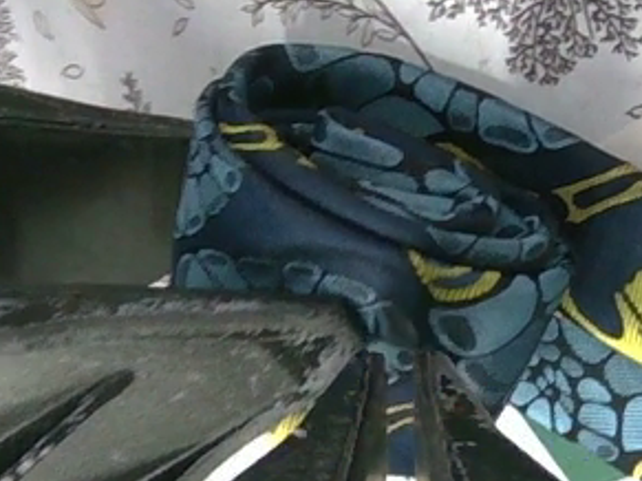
The distance between the lens and pixel (188, 460) is 15.5 centimeters.
Out of pixel (530, 424) and pixel (499, 58), the one further from the camera is pixel (530, 424).
The distance between the lens and pixel (369, 276) is 14.3 centimeters.
The depth of pixel (638, 241) is 14.8 centimeters.
